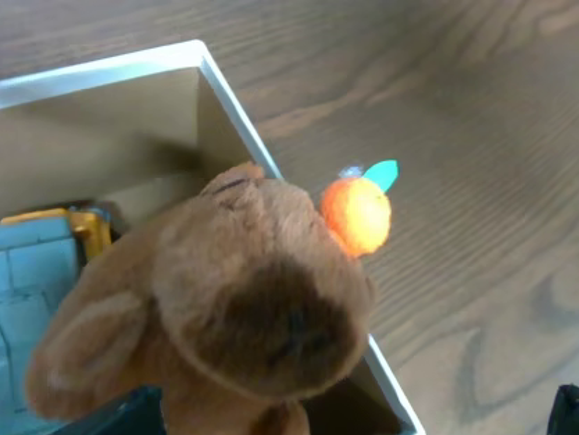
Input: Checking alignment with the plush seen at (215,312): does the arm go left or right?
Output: left
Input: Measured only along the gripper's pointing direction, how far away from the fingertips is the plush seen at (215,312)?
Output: 2.5 cm
